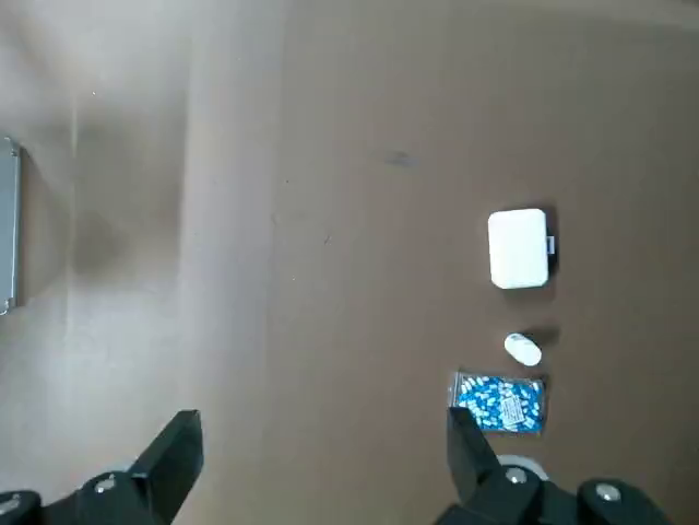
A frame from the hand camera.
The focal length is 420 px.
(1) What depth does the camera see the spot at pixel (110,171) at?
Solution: The spot at pixel (110,171) sits about 60.5 cm away.
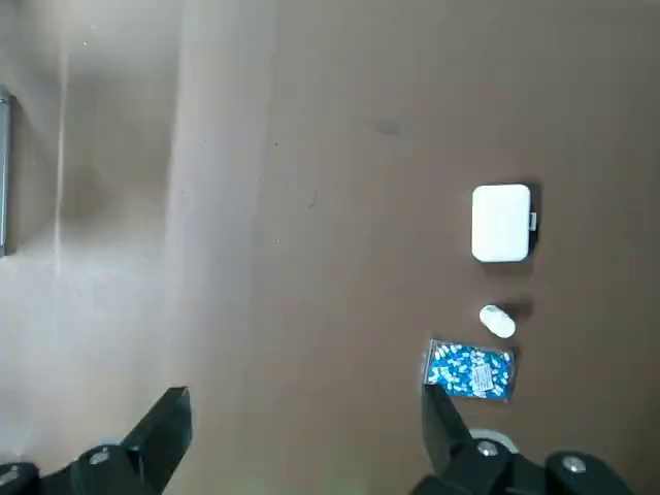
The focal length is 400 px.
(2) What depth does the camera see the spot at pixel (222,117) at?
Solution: The spot at pixel (222,117) sits about 56.9 cm away.
